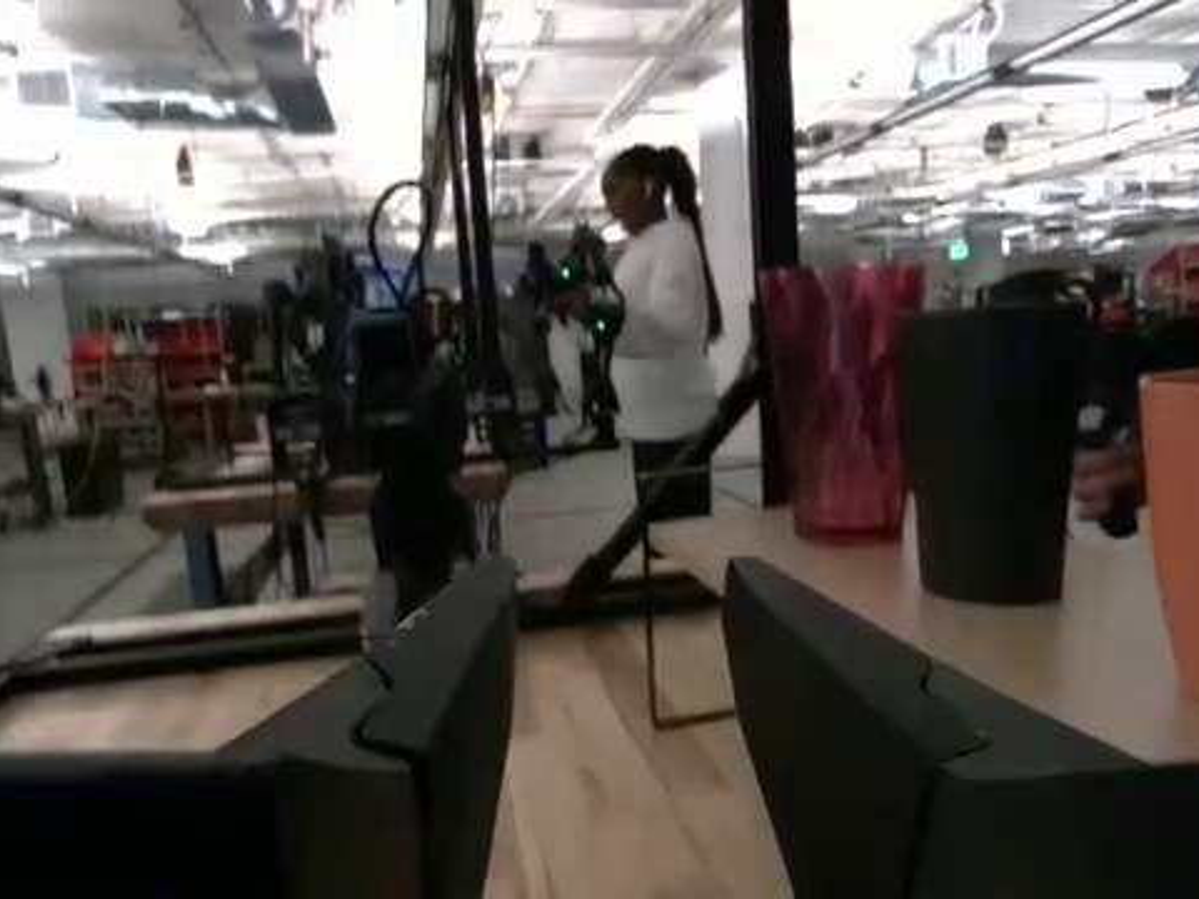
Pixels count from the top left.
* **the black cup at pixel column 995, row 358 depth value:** 34cm
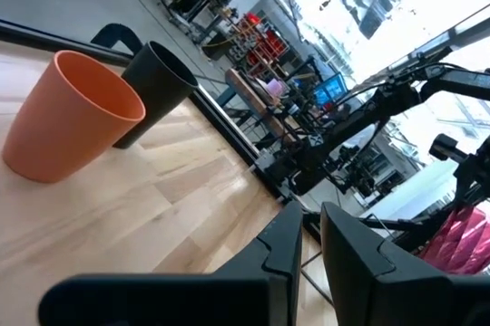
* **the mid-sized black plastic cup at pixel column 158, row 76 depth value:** 34cm
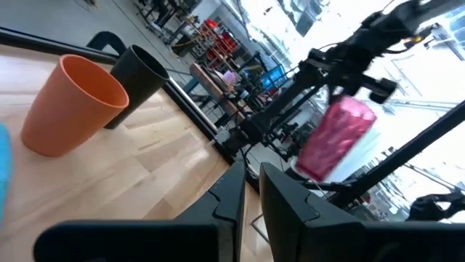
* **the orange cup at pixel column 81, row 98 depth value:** 23cm
